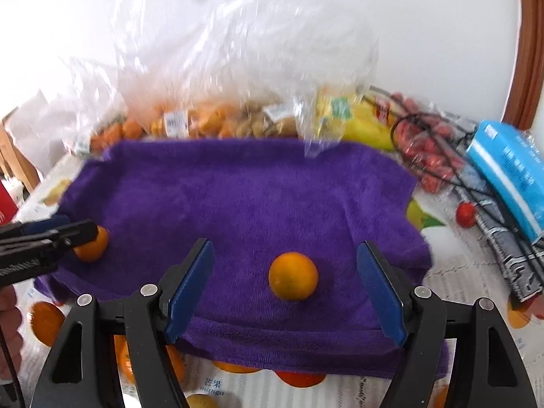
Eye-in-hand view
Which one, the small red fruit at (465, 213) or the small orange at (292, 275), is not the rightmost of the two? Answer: the small orange
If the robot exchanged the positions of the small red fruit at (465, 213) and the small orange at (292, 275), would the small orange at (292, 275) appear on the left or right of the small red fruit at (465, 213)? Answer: right
